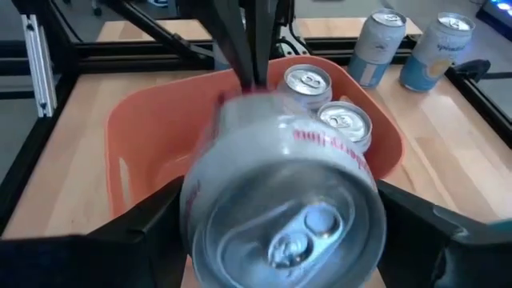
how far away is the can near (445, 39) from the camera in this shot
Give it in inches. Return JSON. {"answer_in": 15.7}
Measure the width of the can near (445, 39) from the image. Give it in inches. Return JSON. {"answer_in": 2.5}
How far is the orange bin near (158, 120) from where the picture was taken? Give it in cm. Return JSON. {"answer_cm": 30.4}
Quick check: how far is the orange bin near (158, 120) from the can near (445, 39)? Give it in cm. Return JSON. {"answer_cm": 44.2}
